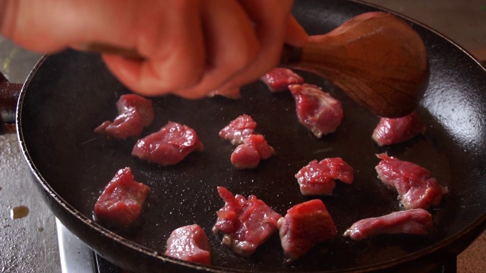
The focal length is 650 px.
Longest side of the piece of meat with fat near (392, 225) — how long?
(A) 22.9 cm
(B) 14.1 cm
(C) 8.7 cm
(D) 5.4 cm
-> D
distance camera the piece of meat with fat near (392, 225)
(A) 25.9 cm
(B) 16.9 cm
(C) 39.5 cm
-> C
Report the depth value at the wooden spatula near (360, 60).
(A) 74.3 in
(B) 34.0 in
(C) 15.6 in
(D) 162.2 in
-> C
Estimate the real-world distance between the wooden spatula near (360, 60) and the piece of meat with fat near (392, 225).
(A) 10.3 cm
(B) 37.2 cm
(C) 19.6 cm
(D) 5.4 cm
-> A
